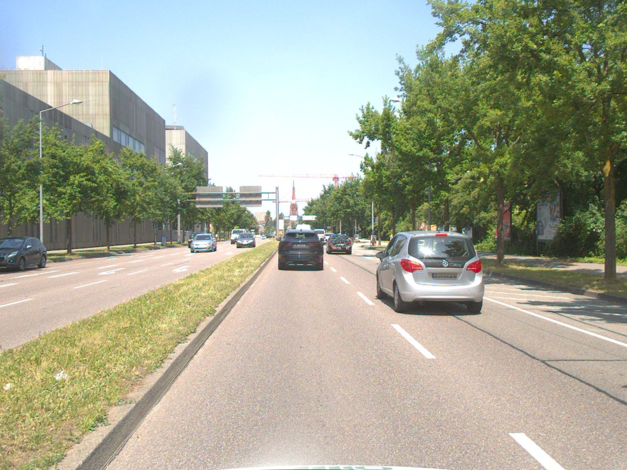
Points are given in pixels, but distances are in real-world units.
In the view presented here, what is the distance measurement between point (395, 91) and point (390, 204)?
100 ft

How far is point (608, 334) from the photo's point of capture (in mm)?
9950

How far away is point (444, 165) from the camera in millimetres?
35688

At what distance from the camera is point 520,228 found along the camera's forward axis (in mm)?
50663

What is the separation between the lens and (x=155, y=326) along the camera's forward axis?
8602 mm

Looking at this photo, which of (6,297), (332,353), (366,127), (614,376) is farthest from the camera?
(366,127)

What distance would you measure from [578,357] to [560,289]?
35.6ft

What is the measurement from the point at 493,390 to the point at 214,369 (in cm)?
302

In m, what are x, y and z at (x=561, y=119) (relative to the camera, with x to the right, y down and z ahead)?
(7.92, -3.52, 20.27)

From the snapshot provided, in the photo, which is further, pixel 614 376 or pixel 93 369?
pixel 614 376

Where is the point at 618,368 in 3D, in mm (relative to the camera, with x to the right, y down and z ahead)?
(3567, 1493, 7446)

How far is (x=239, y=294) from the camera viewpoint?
14626 millimetres

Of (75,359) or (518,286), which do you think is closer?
(75,359)

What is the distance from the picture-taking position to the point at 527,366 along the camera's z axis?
7.50 meters

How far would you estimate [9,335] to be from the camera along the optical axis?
9214 mm

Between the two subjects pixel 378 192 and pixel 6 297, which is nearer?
pixel 6 297

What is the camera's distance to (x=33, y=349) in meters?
6.98

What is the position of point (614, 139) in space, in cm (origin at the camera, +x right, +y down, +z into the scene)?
(749, -226, 1578)

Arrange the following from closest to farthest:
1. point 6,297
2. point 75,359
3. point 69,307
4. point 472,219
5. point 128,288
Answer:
point 75,359, point 69,307, point 6,297, point 128,288, point 472,219

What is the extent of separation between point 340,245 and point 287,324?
3482 centimetres

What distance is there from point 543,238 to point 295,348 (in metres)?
35.3

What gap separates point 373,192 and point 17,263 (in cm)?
4281

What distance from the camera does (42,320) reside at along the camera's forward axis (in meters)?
10.9
